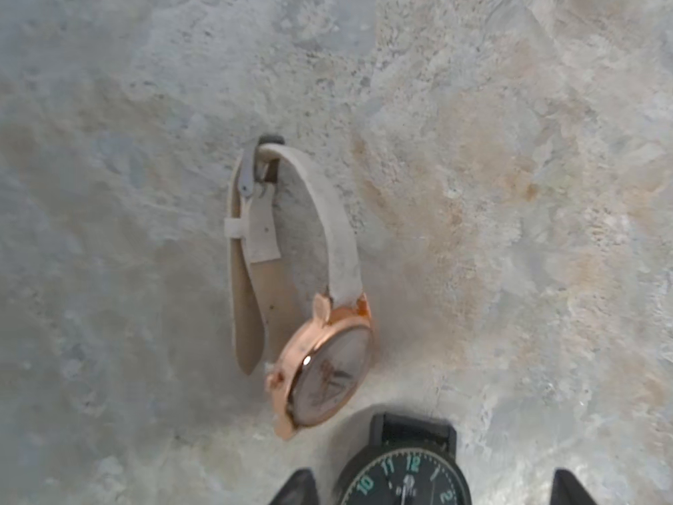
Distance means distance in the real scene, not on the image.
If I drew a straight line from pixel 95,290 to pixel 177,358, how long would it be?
2.5cm.
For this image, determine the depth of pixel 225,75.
12.7cm.
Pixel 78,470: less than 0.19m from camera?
Yes.
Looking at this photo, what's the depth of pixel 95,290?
12.9cm.
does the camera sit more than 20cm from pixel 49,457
No.
